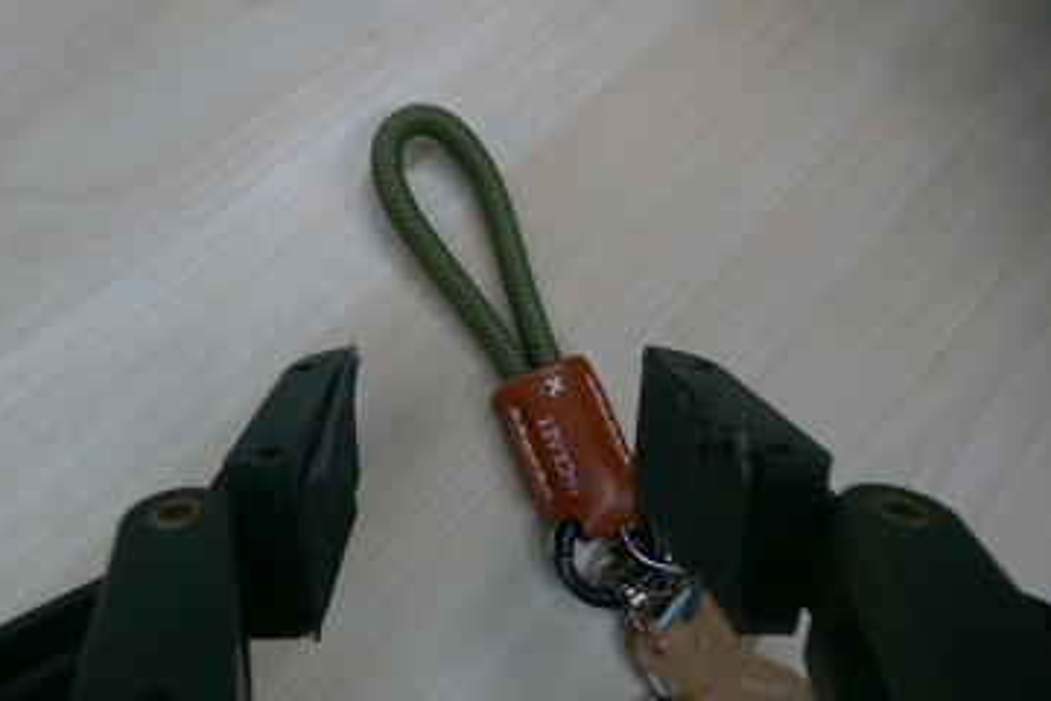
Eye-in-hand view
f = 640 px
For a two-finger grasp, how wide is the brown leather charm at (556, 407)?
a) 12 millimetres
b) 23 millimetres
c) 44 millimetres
b)
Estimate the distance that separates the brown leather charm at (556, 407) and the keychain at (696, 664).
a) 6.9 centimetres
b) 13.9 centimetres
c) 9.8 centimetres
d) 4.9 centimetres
a)
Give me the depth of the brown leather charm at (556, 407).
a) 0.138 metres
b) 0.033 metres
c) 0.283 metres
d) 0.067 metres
a)
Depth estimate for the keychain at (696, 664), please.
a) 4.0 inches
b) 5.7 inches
b)
